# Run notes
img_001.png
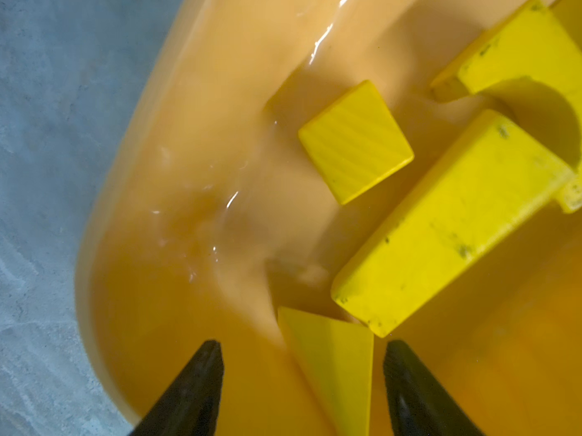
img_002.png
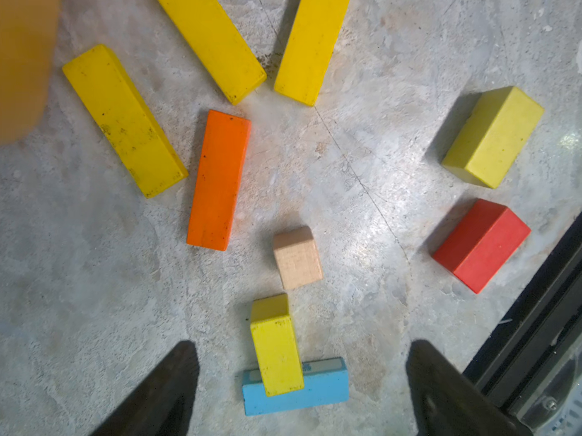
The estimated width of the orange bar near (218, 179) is 3 centimetres.
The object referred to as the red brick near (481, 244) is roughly 6 centimetres long.
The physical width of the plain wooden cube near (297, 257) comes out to 3 centimetres.
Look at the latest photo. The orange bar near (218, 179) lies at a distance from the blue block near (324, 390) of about 18 centimetres.
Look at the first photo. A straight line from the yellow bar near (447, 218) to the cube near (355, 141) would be 4 centimetres long.
